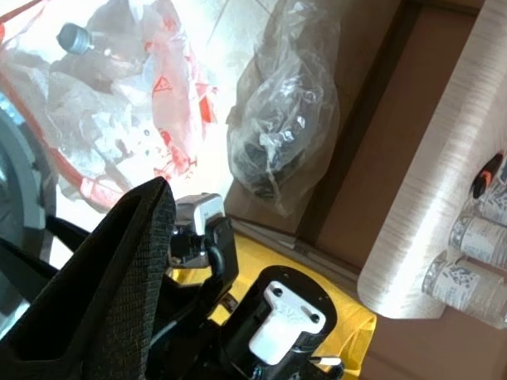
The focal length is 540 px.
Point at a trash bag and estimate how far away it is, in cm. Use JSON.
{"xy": [285, 119], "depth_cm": 86.2}
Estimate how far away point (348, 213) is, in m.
1.239
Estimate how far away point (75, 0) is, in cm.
59.3
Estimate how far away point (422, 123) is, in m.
1.211
